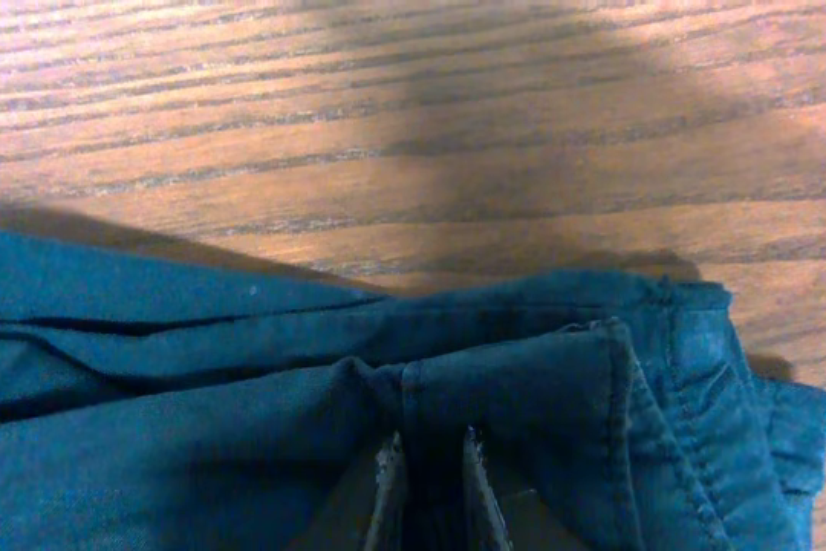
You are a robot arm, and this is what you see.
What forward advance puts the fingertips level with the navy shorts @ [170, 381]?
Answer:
Approximately 1.8 cm.
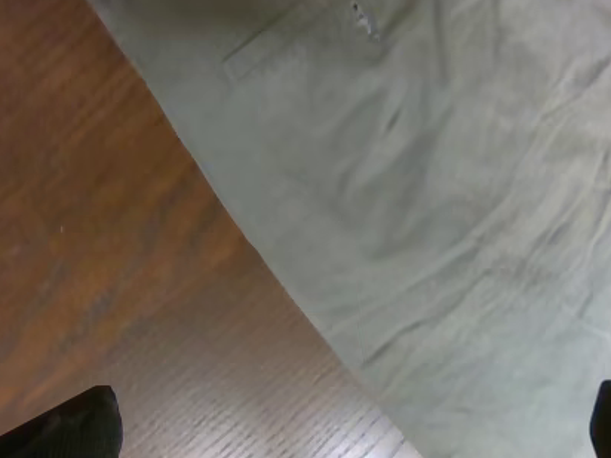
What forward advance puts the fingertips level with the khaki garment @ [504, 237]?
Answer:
Approximately 17.6 cm.
